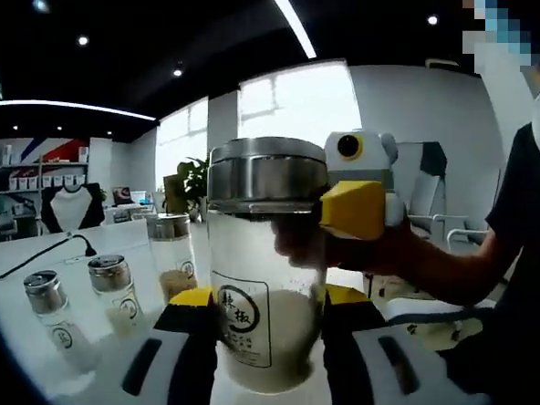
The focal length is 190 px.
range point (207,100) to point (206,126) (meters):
0.51
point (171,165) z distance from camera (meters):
3.46
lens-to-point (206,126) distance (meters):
2.95
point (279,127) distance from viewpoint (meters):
2.46
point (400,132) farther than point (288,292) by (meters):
1.68
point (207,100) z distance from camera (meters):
2.93
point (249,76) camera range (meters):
2.50
